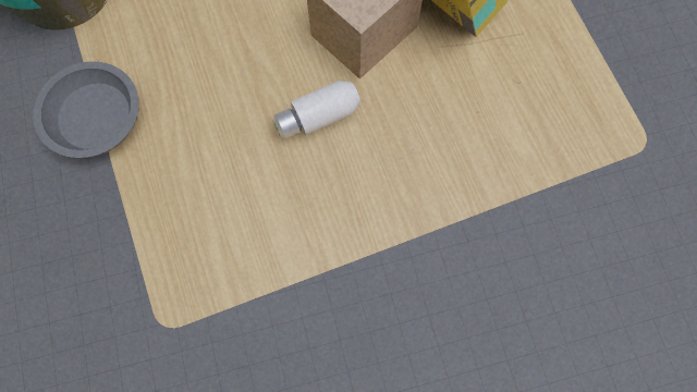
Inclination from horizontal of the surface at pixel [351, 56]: 90 deg
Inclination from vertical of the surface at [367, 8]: 90 deg
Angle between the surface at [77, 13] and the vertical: 12 deg
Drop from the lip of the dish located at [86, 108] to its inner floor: 1.0cm
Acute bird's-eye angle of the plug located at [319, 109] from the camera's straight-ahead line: 65 deg
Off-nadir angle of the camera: 16 deg
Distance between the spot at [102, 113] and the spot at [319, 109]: 13.6cm
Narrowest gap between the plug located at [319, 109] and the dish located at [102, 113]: 8.0cm
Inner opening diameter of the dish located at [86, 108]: 5.3cm
